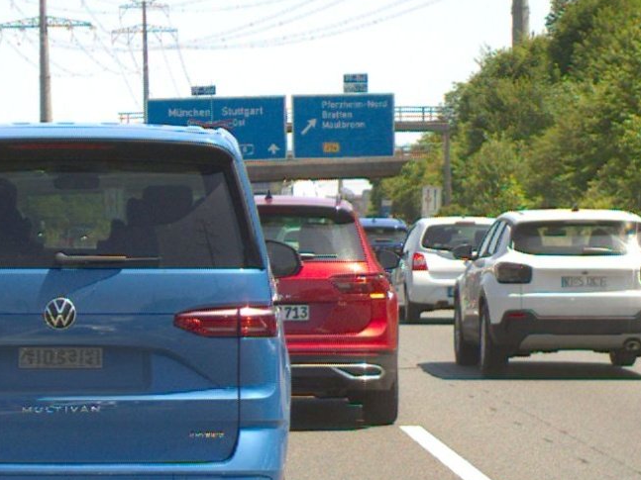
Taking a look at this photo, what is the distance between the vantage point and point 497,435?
23086 mm

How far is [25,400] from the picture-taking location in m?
13.5

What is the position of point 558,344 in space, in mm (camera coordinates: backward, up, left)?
(-30399, -928, -2121)

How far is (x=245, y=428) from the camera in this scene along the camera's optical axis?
13.7 m

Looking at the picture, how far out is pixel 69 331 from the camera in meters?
13.6

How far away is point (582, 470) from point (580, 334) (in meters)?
10.5

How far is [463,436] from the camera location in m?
22.6

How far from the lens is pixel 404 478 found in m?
19.2

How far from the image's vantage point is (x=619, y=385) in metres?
29.3

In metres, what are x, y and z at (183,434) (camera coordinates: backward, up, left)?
(-13.61, -0.78, 0.55)

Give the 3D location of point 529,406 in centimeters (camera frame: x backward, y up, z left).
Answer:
(-2643, -128, -162)

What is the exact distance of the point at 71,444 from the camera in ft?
44.6

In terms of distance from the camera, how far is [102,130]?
14.2m
